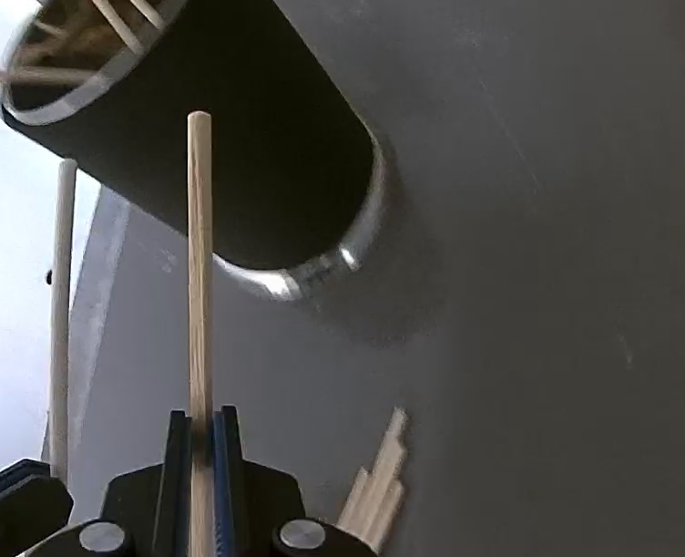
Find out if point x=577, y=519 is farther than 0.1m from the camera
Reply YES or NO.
YES.

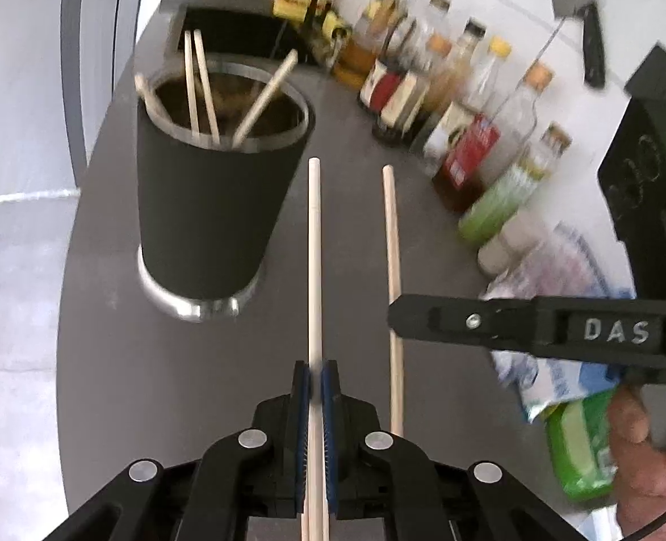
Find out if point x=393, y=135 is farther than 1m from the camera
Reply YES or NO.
NO.

